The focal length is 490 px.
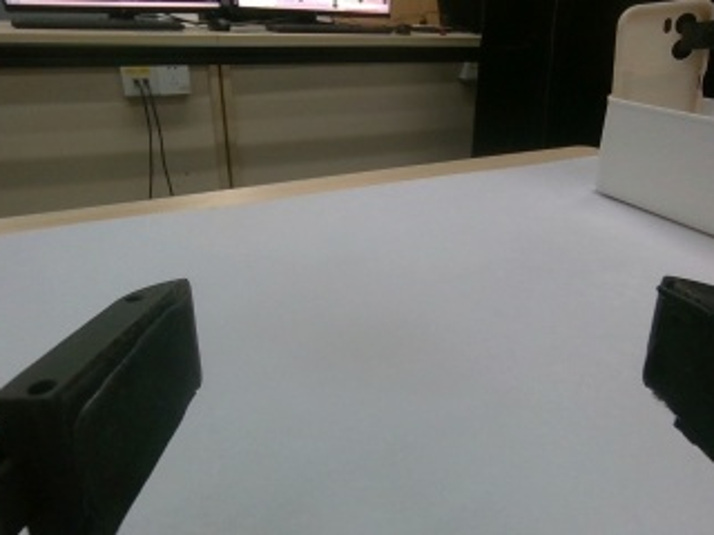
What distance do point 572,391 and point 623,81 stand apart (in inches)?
14.38

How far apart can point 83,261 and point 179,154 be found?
1.174 m

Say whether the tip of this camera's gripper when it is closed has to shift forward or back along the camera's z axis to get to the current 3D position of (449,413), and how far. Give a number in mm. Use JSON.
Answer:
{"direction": "forward", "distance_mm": 109}

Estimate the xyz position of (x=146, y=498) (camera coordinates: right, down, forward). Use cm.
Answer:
(-7.9, 8.6, 18.2)

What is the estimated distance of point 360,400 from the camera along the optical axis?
22.9 cm

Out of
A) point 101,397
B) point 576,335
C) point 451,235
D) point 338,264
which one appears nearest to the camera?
point 101,397

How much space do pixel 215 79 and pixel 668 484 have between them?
4.714 feet

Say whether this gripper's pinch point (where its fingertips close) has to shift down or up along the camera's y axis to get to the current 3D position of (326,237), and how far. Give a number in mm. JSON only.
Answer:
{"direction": "up", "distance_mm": 31}

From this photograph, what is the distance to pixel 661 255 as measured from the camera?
370 mm

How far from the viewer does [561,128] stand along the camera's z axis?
1414 millimetres

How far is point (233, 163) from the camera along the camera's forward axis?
1.521 metres

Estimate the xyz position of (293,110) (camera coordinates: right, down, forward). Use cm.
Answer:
(-20.0, -49.6, 153.5)

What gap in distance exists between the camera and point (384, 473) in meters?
0.193

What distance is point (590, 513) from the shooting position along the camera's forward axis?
17.8cm

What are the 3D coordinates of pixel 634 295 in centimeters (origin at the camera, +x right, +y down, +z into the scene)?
(18.6, 1.9, 31.6)

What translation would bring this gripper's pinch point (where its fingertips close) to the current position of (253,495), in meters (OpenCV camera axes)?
(-0.053, 0.079, 0.071)

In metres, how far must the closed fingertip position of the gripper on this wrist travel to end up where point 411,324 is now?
0.173

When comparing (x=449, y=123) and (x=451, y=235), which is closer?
(x=451, y=235)

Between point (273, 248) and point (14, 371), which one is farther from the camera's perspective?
point (273, 248)

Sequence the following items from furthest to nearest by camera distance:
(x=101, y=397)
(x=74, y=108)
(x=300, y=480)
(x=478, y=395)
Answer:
(x=74, y=108)
(x=478, y=395)
(x=300, y=480)
(x=101, y=397)

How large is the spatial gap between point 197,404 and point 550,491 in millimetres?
156

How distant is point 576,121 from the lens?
135.9cm

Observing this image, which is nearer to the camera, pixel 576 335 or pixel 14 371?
pixel 14 371

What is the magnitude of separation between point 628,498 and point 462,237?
23.7 centimetres

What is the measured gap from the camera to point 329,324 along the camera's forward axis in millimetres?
282

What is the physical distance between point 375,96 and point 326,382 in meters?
1.547

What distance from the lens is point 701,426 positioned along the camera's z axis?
0.261ft
